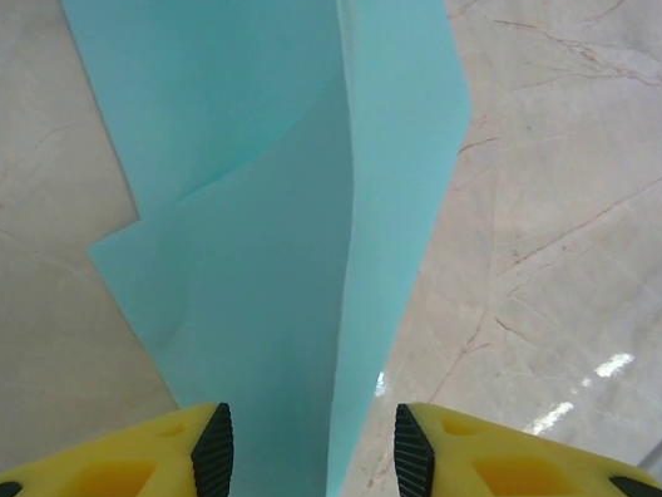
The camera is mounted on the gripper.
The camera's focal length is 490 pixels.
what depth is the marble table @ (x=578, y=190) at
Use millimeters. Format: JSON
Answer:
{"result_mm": 164}
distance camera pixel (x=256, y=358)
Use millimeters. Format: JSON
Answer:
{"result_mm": 107}
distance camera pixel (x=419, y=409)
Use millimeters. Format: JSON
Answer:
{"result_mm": 85}
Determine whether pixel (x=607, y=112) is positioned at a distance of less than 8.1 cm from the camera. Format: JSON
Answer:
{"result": false}
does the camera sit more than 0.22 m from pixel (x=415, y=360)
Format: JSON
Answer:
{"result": false}
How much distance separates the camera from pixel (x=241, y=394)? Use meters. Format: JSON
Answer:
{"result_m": 0.106}
